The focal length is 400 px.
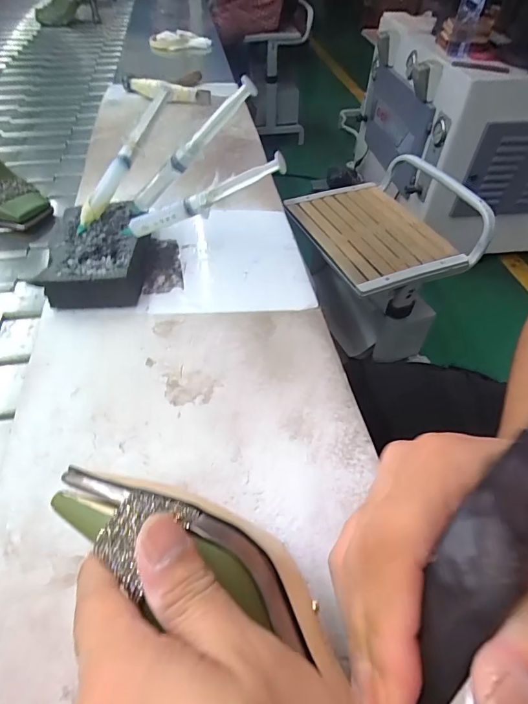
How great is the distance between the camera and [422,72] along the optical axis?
1184 millimetres

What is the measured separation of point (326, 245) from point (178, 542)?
2.696 ft

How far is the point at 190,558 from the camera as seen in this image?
150 millimetres

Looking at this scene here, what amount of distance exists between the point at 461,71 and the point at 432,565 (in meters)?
1.477

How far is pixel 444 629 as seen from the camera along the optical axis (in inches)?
4.85

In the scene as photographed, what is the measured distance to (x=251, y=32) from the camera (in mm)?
1941

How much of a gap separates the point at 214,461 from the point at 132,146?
0.311 m

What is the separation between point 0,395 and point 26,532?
175mm

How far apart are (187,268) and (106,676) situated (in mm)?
330

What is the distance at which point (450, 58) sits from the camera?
1194mm

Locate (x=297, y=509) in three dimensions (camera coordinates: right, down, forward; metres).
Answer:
(0.021, 0.100, 0.251)

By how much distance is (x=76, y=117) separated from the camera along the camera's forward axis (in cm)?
79.4

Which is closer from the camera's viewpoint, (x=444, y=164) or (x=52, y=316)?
(x=52, y=316)

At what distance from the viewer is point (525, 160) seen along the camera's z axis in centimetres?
126.5

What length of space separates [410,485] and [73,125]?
90.4cm

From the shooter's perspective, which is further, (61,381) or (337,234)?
(337,234)

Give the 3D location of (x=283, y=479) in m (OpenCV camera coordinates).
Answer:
(0.013, 0.085, 0.263)

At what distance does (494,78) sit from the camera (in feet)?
3.549

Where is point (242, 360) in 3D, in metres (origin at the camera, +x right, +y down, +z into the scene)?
(-0.018, 0.007, 0.323)

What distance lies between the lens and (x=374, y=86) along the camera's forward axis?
1621mm

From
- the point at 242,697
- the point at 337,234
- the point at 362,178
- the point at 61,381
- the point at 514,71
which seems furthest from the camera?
the point at 362,178

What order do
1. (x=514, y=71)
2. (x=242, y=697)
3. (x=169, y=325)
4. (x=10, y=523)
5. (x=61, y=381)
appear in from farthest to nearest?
(x=514, y=71) → (x=169, y=325) → (x=61, y=381) → (x=10, y=523) → (x=242, y=697)

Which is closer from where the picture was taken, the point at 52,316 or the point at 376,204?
the point at 52,316
